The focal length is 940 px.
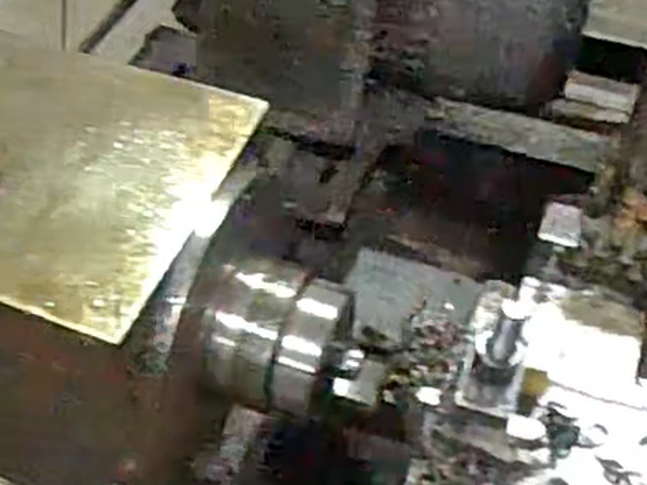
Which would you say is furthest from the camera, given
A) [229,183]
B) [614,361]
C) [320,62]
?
[320,62]

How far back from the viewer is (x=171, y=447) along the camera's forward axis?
1.633ft

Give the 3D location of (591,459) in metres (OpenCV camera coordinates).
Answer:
(0.121, 0.099, 0.447)

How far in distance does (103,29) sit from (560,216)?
391mm

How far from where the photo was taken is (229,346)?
1.407 feet

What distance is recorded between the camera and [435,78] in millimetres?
656

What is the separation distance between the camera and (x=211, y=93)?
1.489 feet

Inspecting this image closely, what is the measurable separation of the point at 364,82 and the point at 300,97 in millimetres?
45

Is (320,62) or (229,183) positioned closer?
(229,183)

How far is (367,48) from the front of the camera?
64.4 centimetres

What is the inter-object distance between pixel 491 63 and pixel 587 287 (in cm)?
17.7

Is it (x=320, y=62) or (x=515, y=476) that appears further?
(x=320, y=62)

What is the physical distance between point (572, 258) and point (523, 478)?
16.5 centimetres

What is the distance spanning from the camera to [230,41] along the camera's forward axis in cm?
64.4

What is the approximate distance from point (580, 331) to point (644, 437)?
3.88 inches

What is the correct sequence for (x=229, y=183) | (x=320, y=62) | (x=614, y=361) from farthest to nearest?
(x=320, y=62), (x=614, y=361), (x=229, y=183)

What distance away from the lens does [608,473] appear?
44.3 centimetres

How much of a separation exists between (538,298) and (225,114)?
228 millimetres

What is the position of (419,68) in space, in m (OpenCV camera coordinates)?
(0.064, -0.119, 0.653)

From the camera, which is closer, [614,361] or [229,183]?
[229,183]

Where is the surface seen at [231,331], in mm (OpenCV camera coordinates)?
(-42, 41, 427)

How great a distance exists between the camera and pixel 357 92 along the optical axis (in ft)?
2.157

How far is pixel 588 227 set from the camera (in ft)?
1.856
